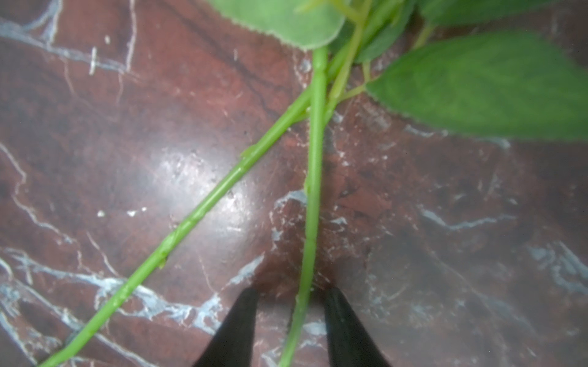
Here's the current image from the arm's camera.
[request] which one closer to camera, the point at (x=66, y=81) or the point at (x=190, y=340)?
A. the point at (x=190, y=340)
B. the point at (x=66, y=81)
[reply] B
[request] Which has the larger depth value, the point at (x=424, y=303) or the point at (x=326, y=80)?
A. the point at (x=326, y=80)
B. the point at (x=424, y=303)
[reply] B
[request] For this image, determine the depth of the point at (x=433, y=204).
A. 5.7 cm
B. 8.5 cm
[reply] B
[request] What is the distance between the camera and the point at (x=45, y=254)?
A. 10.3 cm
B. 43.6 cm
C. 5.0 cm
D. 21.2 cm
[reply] A
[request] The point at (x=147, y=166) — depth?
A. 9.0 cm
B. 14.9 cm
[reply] A
